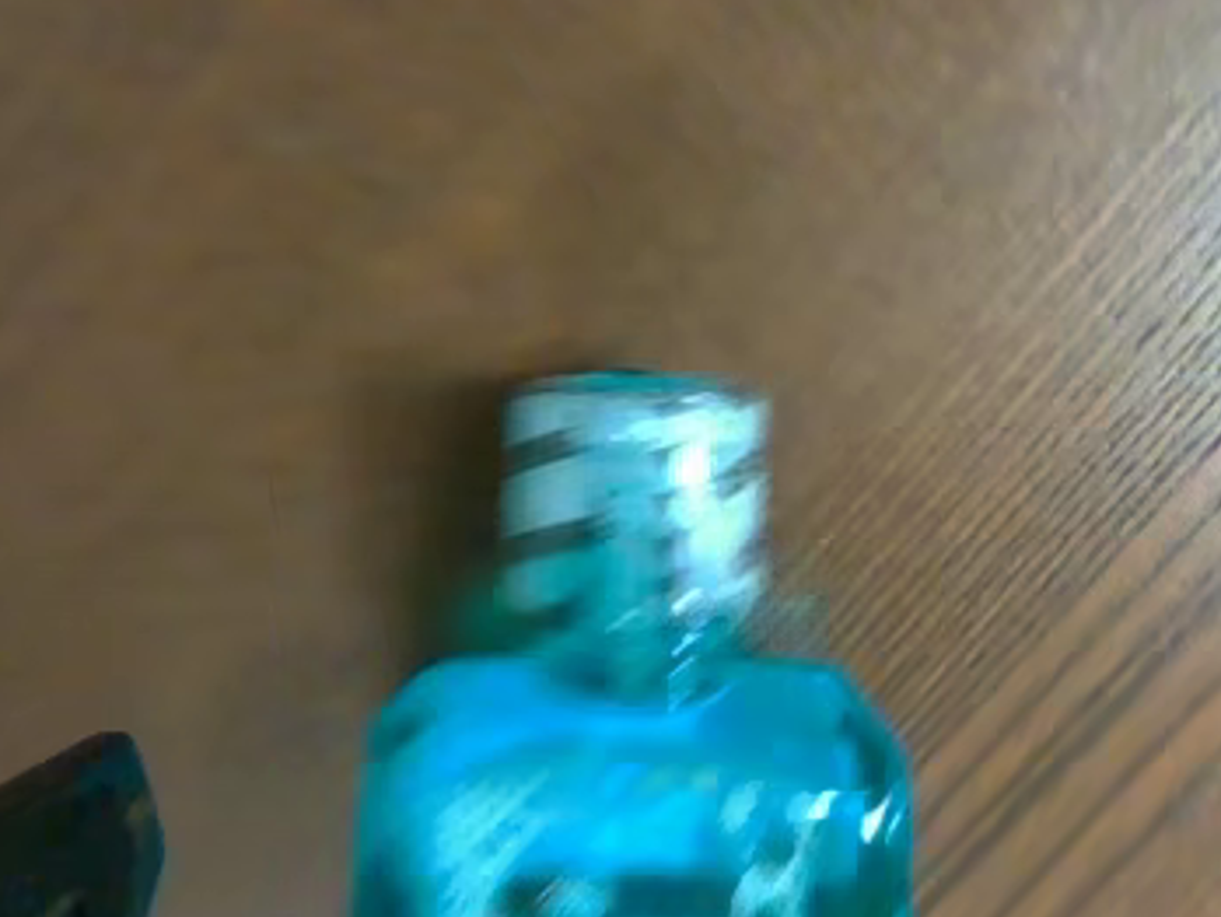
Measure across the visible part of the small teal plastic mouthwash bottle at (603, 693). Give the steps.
Actual span ≈ 6.0 cm
Opposite edges: (400, 693), (858, 693)
Span in pixels = 858 − 400 = 458 px
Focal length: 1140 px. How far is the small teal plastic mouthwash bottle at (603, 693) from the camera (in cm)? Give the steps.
Distance from the camera = focal length × actual span / span in pixels = 1140 × 6.0 / 458 = 14.9 cm
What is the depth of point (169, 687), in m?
0.170
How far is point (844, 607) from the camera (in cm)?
17.5
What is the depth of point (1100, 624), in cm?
17.8
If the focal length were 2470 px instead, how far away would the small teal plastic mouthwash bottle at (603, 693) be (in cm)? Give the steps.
Distance from the camera = focal length × actual span / span in pixels = 2470 × 6.0 / 458 = 32.4 cm
